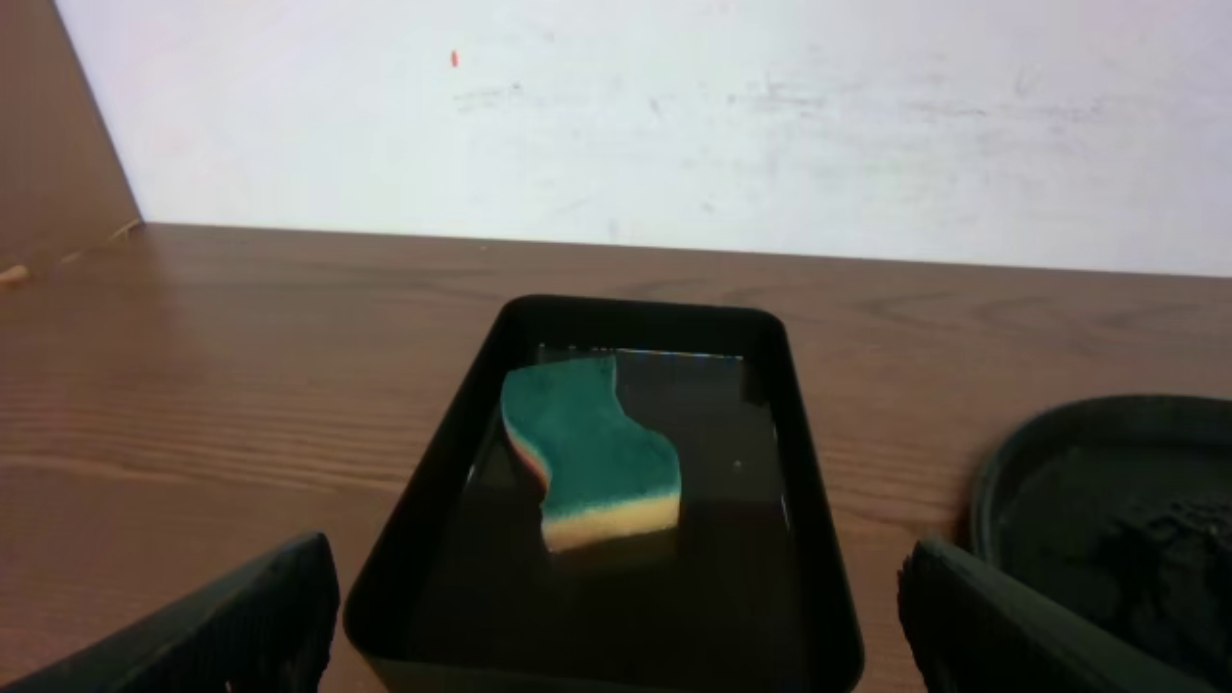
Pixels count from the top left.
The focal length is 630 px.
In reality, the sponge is 7.1 cm wide.
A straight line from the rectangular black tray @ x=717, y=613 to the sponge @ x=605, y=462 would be 8.5 cm long.
